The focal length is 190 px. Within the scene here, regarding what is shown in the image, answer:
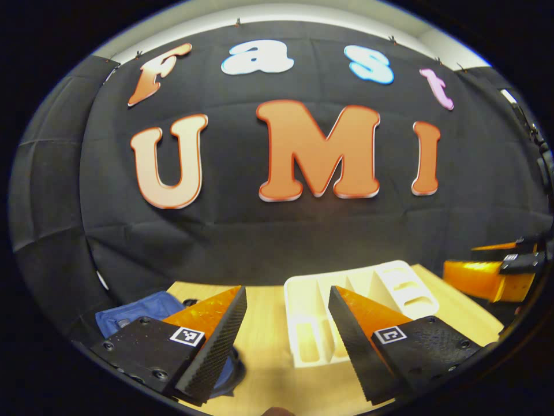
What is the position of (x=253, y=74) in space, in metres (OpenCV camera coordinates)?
(-0.075, -0.453, 0.409)

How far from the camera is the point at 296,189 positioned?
0.51 metres

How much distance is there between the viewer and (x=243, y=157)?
0.48m

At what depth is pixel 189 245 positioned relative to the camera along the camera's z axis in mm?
583

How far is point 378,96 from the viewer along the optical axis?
41.7 centimetres

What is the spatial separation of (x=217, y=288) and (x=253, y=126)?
67.0 centimetres

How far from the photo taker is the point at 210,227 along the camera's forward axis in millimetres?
555

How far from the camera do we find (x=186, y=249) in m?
0.59

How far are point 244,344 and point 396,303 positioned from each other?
0.41 metres

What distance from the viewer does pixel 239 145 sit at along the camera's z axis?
473 millimetres

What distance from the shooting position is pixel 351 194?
0.51m

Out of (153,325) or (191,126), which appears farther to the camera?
(191,126)

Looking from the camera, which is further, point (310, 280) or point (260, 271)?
point (260, 271)

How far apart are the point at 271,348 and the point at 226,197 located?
0.50 metres

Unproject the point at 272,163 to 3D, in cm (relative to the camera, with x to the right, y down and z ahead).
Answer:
(-1.2, -13.5, 48.5)

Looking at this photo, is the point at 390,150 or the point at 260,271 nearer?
the point at 390,150

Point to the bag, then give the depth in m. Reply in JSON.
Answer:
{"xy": [141, 307], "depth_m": 0.348}

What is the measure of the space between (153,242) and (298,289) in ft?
1.82
